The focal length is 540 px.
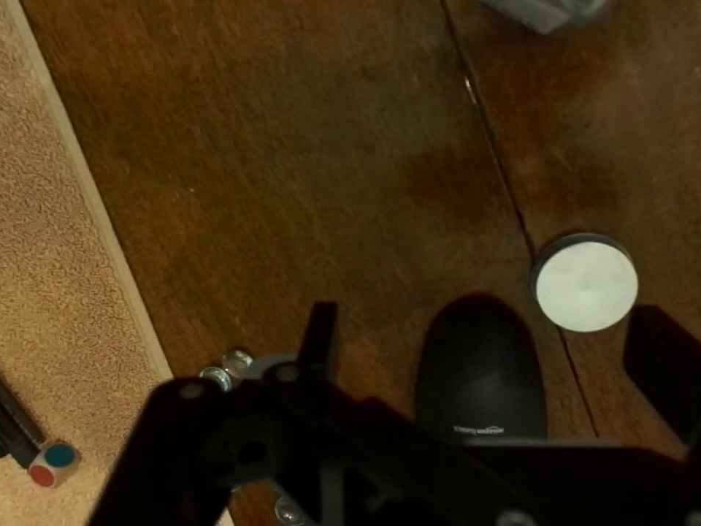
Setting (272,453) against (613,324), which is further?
(613,324)

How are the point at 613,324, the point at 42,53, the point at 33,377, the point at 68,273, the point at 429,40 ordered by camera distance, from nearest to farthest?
the point at 429,40 < the point at 613,324 < the point at 42,53 < the point at 68,273 < the point at 33,377

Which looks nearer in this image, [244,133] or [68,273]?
[244,133]

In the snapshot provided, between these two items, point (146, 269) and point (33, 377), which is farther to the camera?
point (33, 377)

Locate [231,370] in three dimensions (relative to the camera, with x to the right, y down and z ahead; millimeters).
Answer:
(-64, 58, 292)

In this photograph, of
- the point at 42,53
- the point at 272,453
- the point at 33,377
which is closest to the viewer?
the point at 272,453

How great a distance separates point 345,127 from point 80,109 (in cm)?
13.1

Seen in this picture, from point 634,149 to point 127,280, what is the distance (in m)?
0.253

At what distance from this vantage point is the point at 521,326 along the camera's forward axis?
24.6 centimetres

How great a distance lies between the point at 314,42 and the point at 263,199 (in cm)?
7.5

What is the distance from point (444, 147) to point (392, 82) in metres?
0.035

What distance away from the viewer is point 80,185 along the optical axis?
27.9cm

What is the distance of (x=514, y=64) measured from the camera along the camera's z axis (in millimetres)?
214

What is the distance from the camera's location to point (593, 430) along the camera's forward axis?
26.1cm

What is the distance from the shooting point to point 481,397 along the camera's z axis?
0.762 ft

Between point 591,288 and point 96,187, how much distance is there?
24.3cm

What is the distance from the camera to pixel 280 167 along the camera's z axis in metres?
0.252

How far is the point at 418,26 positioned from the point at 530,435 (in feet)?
0.600

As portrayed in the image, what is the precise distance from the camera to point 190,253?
27.8 cm

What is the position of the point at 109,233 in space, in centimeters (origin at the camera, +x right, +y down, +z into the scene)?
(-12.4, -1.5, 28.5)

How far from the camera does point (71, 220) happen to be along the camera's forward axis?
0.934 feet

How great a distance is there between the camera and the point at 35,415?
1.111 ft

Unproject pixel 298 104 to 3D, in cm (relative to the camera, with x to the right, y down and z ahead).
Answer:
(-2.3, -7.0, 24.0)
